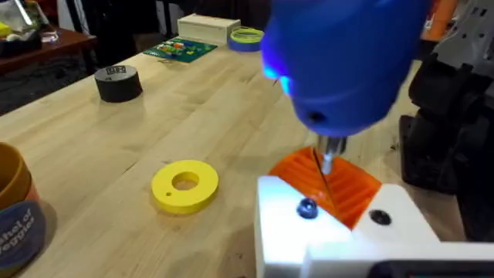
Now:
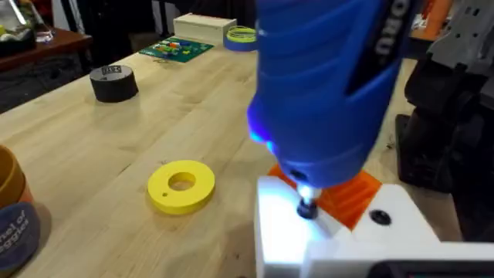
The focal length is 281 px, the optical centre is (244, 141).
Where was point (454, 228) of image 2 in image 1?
[456, 228]
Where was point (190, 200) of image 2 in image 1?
[193, 200]
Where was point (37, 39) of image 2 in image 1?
[43, 40]
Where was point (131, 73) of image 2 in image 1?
[136, 73]
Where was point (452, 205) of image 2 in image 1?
[456, 206]
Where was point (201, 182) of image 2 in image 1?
[204, 182]
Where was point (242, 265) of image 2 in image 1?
[244, 265]
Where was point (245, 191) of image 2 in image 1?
[249, 191]
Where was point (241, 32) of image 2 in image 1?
[245, 33]
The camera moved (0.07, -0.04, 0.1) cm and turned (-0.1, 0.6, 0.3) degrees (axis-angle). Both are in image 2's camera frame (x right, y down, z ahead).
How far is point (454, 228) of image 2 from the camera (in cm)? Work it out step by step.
Same point in image 1: (456, 228)
Lens distortion: small
With the camera's turn undone = (456, 228) rotated by (0.1, -0.6, -0.3) degrees = (452, 226)
Parallax in x = 452 - 454 = -2 px, too small to triangulate
Depth: about 35.2 cm
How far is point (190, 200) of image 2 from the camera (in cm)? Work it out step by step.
Same point in image 1: (193, 200)
Lens distortion: small
With the camera's turn undone = (193, 200) rotated by (0.1, -0.6, -0.3) degrees = (190, 200)
Parallax in x = 190 - 190 = 0 px, too small to triangulate
Depth: about 35.7 cm
